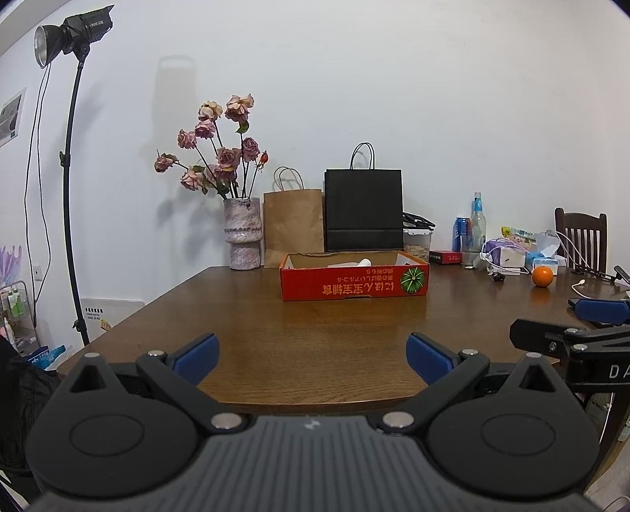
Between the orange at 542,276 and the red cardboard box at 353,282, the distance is 52 cm.
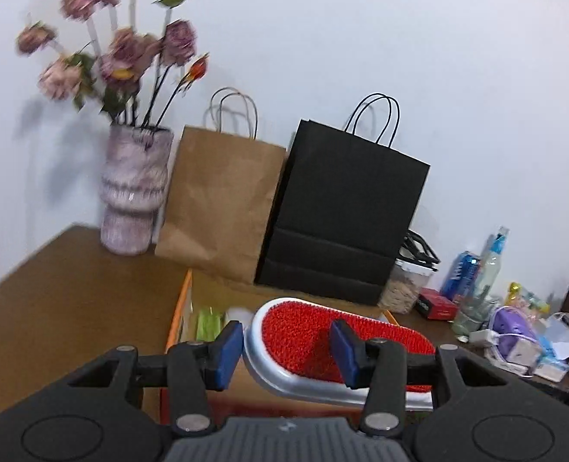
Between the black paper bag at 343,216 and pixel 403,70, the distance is 35 cm.
